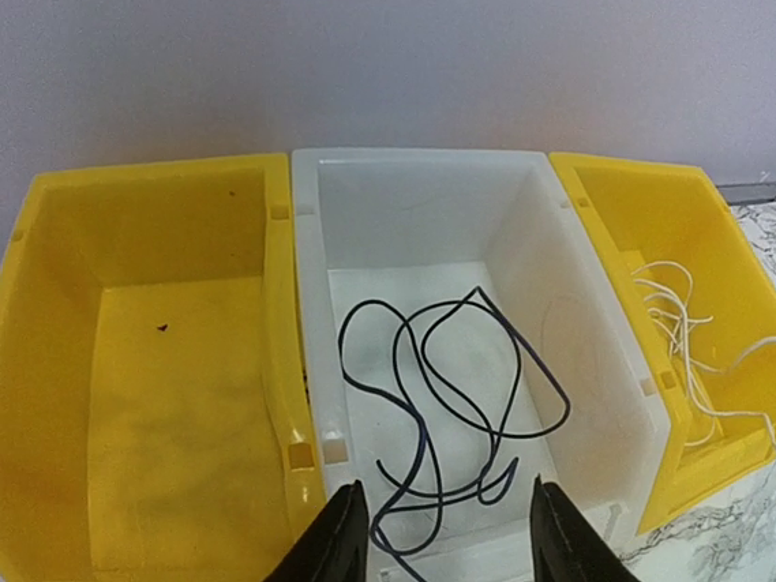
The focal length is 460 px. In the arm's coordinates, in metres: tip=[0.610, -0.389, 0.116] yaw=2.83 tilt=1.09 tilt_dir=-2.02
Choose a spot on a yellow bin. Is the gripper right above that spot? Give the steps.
Yellow bin: at (150, 176)
Where the gripper would land: (391, 533)
Offset right in the picture: about -0.117 m
Offset up in the picture: about 0.113 m
Picture right, in the arm's axes = (cos(yaw), sin(yaw)) = (cos(2.83), sin(2.83)) = (-0.952, 0.307)
Picture up, in the arm's axes = (-sin(yaw), cos(yaw)) = (-0.307, -0.952)
Move = offset right * picture right + offset up * picture up = -0.117 * (-0.952, 0.307) + 0.113 * (-0.307, -0.952) = (0.077, -0.143) m
Goal = tip + move = (0.610, -0.389) + (0.077, -0.143) = (0.687, -0.532) m
Distance to move = sqrt(0.077^2 + (-0.143)^2) = 0.162 m
Lined up (within 0.02 m)? 0.162 >= 0.02, so no
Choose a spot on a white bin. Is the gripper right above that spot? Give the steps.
White bin: at (409, 203)
Where the gripper would land: (391, 533)
Offset right in the picture: about -0.005 m (as if seen from straight overhead; perspective puts the point's pixel right of the landing spot)
Offset up in the picture: about 0.137 m
Picture right, in the arm's axes = (cos(yaw), sin(yaw)) = (cos(2.83), sin(2.83)) = (-0.952, 0.307)
Picture up, in the arm's axes = (-sin(yaw), cos(yaw)) = (-0.307, -0.952)
Move = offset right * picture right + offset up * picture up = -0.005 * (-0.952, 0.307) + 0.137 * (-0.307, -0.952) = (-0.037, -0.132) m
Goal = tip + move = (0.610, -0.389) + (-0.037, -0.132) = (0.573, -0.521) m
Distance to move = sqrt((-0.037)^2 + (-0.132)^2) = 0.137 m
Lined up (within 0.02 m)? 0.137 >= 0.02, so no
